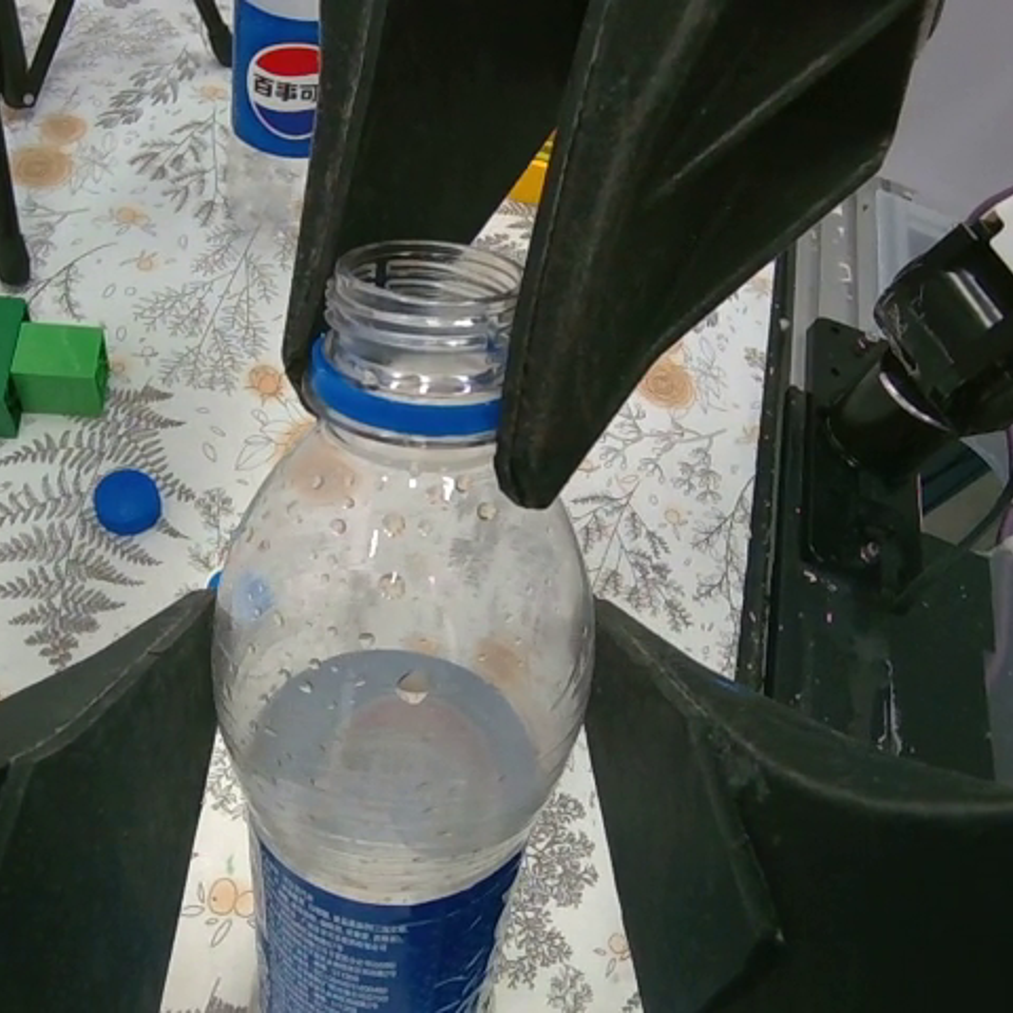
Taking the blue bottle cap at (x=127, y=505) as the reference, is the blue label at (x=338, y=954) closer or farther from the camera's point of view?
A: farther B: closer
B
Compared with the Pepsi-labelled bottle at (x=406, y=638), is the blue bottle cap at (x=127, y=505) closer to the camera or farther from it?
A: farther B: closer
A
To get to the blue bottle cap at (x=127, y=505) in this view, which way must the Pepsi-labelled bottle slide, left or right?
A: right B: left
B
